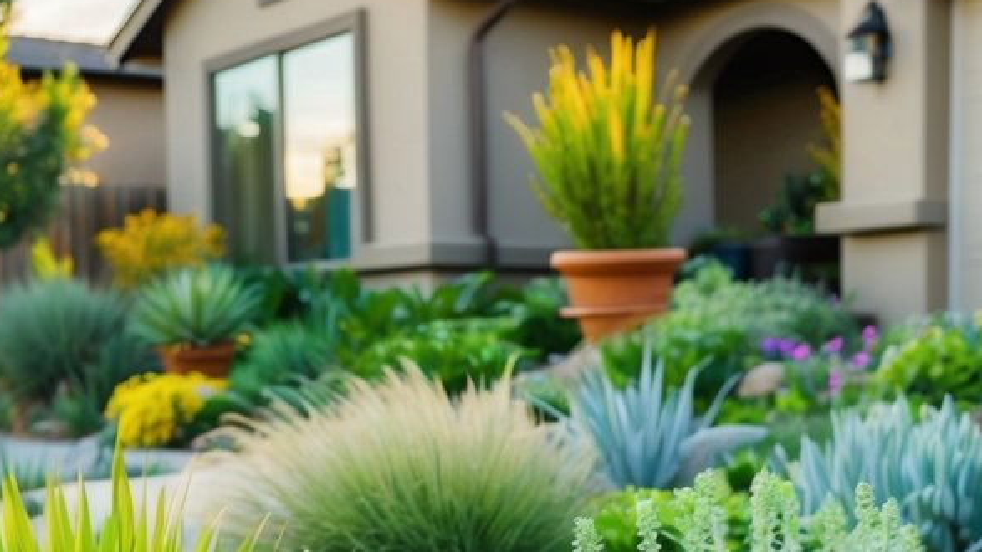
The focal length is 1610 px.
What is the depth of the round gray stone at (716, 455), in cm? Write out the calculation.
Endpoints: (678, 471), (767, 427)
True size ≈ 40.7 cm
Apparent size = √((767 − 678)² + (471 − 427)²) = 99 px
Depth = focal length × true size / apparent size = 1610 × 40.7 / 99 = 661.9 cm
